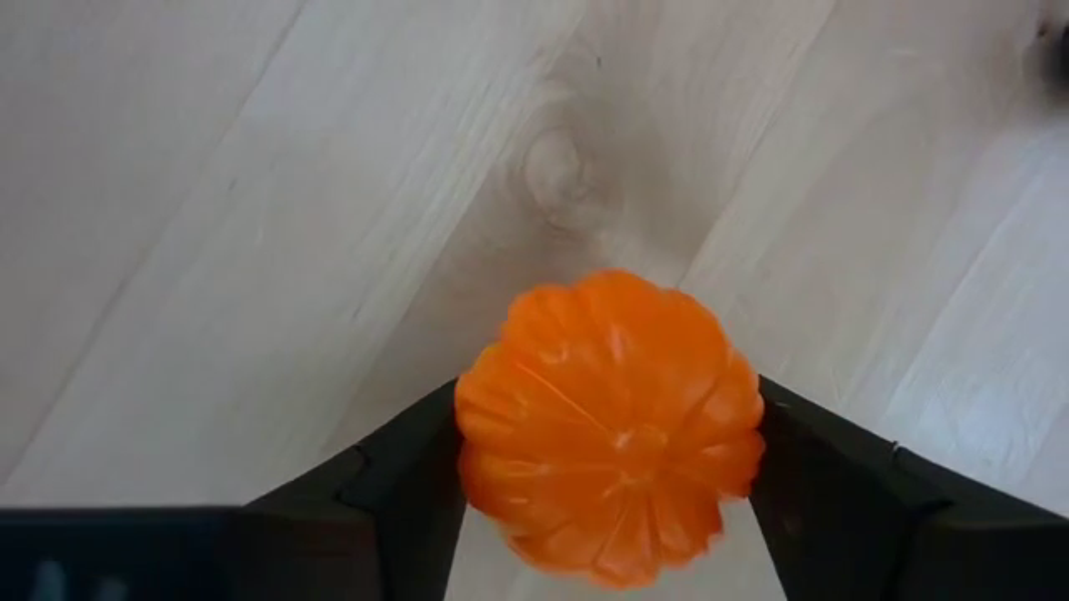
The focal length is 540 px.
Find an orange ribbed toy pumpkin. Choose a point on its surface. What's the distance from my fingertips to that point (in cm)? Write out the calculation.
Where the fingertips would meet: at (589, 400), depth: about 11.0 cm
Orange ribbed toy pumpkin: at (610, 424), depth: about 7.9 cm
Ahead = object depth - fingertip depth = 7.9 - 11.0 = -3.1 cm
Right of the fingertips: about 0.0 cm
Down from the fingertips: about -0.2 cm
Straight-line distance = sqrt(ahead^2 + right^2 + down^2) = sqrt((-3.1)^2 + 0.0^2 + (-0.2)^2) = 3.1 cm
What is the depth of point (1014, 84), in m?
0.123
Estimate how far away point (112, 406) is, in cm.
10.0
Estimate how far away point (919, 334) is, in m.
0.121
